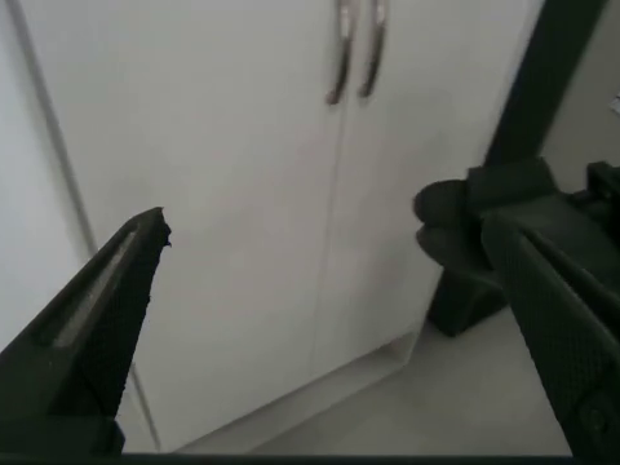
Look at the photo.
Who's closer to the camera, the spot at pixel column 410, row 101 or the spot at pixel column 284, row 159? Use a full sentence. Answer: Between the spot at pixel column 284, row 159 and the spot at pixel column 410, row 101, the nearer to the camera turns out to be the spot at pixel column 284, row 159.
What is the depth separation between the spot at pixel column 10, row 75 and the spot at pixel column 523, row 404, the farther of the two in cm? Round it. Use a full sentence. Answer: Measured from the camera, the spot at pixel column 523, row 404 sits behind the spot at pixel column 10, row 75 by 61 cm.
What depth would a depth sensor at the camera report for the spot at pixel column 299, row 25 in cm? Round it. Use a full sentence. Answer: The z-distance from the camera to the spot at pixel column 299, row 25 is 29 cm.
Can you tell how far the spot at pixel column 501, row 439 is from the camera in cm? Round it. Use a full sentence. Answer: In this image, the depth of the spot at pixel column 501, row 439 is roughly 76 cm.
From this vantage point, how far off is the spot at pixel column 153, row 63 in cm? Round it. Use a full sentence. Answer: The spot at pixel column 153, row 63 lies at roughly 25 cm from the camera.
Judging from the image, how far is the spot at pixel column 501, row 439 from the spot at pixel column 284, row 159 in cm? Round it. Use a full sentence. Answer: Taking depth into account, the spot at pixel column 501, row 439 and the spot at pixel column 284, row 159 are 70 cm apart.
